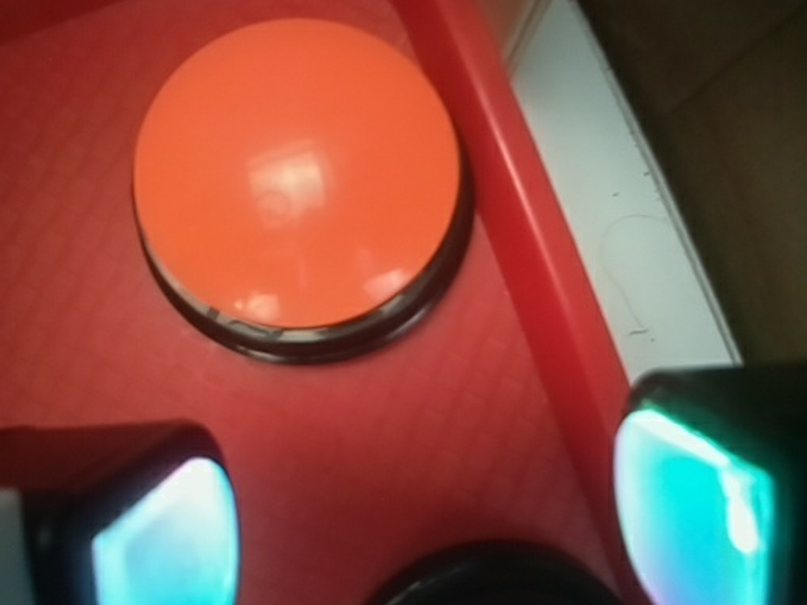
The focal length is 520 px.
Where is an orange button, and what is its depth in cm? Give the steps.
Location: (296, 163)
Endpoints: (135, 173), (460, 173)
Apparent size = 460 - 135 = 325 px
Real size ≈ 7.2 cm
Distance from the camera = focal length · real size / apparent size = 520 · 7.2 / 325 = 11.5 cm
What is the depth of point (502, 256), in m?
0.15
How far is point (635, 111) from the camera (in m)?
0.17
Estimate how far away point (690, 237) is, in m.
0.17
